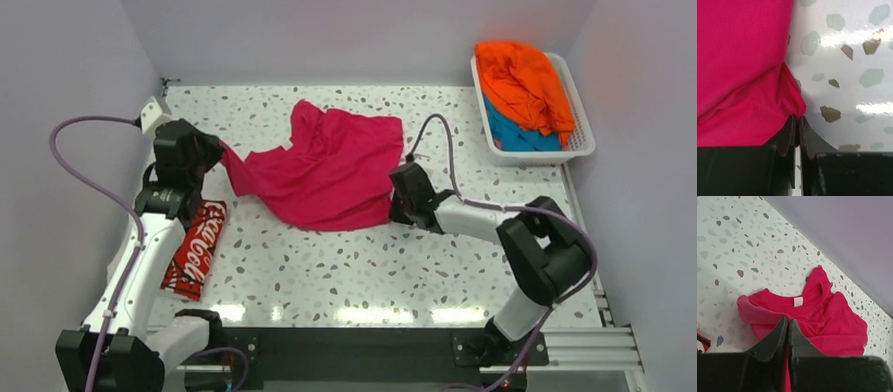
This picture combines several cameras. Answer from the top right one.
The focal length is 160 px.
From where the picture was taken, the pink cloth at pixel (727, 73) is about 0.16 m away.
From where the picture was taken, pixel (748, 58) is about 0.15 m away.
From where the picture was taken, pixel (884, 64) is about 0.13 m away.
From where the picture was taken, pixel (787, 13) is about 0.13 m away.
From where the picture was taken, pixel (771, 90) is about 0.15 m away.
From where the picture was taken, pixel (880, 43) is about 0.12 m away.
